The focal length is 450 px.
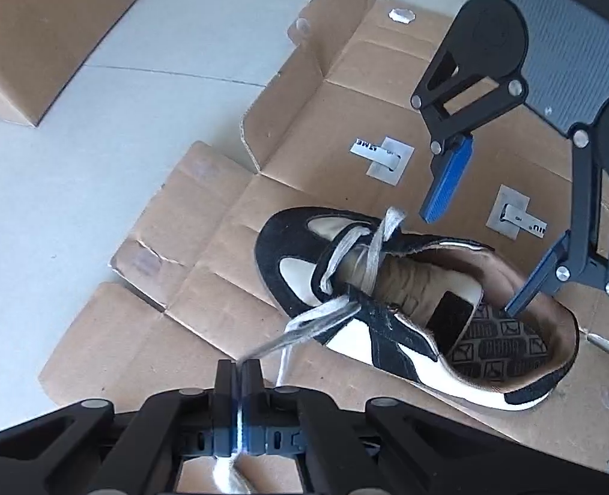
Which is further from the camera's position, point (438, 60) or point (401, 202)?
point (401, 202)

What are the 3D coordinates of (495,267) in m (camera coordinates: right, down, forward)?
(0.123, 0.011, 0.269)

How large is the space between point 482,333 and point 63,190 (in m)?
0.446

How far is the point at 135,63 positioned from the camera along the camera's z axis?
519mm

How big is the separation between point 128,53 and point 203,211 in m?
0.308

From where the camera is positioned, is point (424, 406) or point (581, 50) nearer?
point (581, 50)

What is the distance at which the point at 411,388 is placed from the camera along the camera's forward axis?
0.317m

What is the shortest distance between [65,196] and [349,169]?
0.311 meters

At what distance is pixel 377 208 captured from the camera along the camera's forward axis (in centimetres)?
37.9

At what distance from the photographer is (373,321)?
26.9cm

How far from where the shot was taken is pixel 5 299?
0.406 metres

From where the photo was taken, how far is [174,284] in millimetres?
374

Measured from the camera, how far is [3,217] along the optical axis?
0.454 meters

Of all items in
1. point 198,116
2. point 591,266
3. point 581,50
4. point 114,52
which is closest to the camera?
point 581,50

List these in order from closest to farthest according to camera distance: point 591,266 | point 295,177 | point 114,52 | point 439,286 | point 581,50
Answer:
1. point 581,50
2. point 591,266
3. point 439,286
4. point 295,177
5. point 114,52

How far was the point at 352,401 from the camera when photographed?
1.044 ft

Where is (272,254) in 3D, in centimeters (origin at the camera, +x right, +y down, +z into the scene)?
(-2.3, 0.5, 32.6)

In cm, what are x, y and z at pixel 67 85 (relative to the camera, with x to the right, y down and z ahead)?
(-32.1, -23.2, 52.9)

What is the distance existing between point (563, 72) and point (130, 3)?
629mm

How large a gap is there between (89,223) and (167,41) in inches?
10.74

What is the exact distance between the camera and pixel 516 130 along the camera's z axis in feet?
1.281

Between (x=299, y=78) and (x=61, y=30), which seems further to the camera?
(x=61, y=30)

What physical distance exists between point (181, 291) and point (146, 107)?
0.789 feet
